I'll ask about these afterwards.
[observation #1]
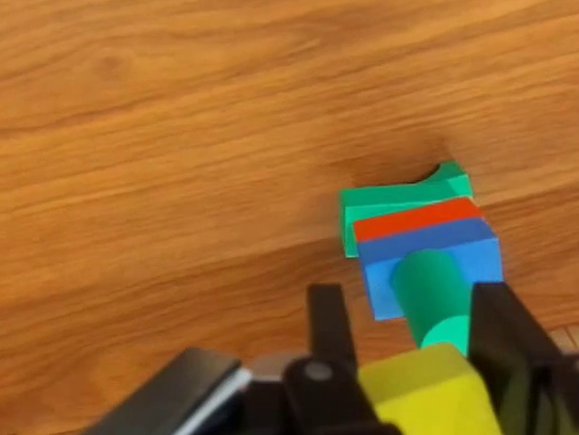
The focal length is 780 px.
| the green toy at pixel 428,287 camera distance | 0.315 meters |
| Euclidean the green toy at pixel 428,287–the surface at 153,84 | 0.199 meters |
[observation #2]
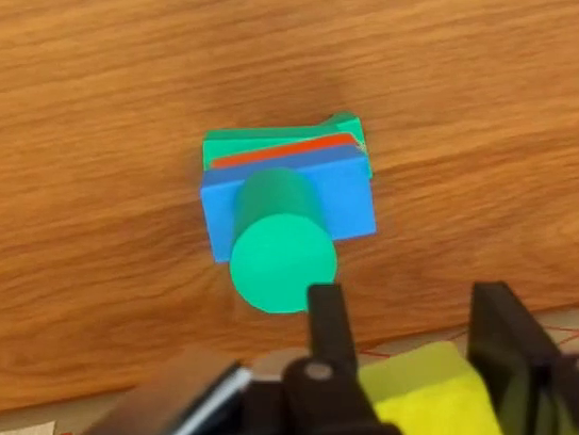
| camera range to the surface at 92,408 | 0.419 meters |
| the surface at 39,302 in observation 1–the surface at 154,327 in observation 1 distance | 0.070 meters |
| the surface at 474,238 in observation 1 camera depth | 0.348 meters |
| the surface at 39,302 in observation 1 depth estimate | 0.469 meters |
